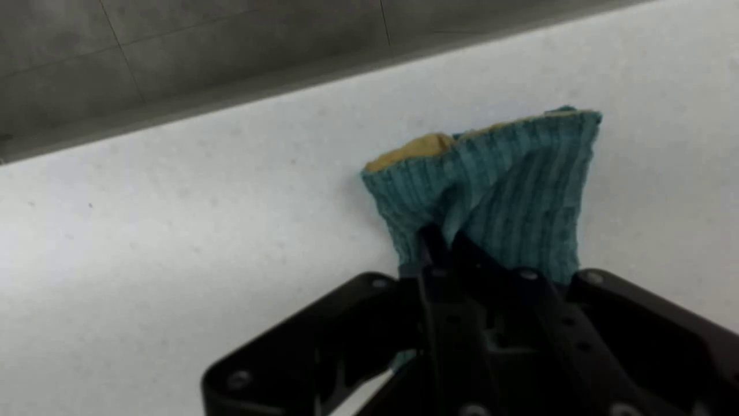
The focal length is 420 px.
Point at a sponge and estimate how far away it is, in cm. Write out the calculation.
Position in the image: (519, 202)
Edge pixels: (365, 185), (582, 196)
Apparent size = √((582 - 365)² + (196 - 185)²) = 217 px
Real size ≈ 7.7 cm
Distance = focal length × real size / apparent size = 420 × 7.7 / 217 = 14.9 cm
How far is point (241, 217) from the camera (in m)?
0.18
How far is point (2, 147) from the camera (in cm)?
108.1
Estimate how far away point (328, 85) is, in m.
0.16
